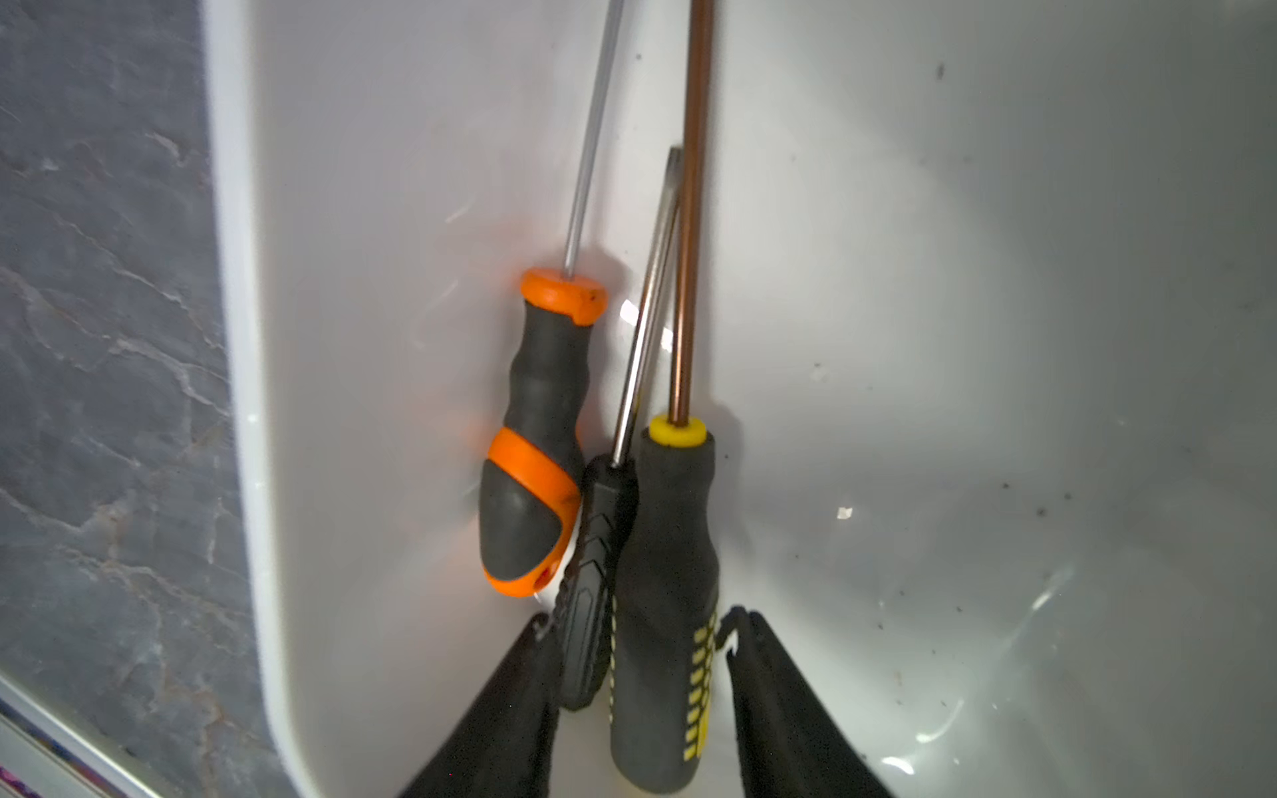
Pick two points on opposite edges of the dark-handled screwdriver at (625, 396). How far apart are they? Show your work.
Real span ≈ 13.6 cm
Edges: (567, 708), (673, 147)
Span in pixels = √((673 − 567)² + (708 − 147)²) = 571 px
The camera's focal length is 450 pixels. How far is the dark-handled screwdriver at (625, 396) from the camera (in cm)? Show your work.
Distance from the camera = focal length × real span / span in pixels = 450 × 13.6 / 571 = 10.7 cm
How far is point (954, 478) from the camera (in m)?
0.120
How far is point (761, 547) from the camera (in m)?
0.130
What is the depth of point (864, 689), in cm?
13.5
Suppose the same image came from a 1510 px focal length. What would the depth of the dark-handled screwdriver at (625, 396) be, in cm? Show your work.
Distance from the camera = focal length × real span / span in pixels = 1510 × 13.6 / 571 = 36.0 cm
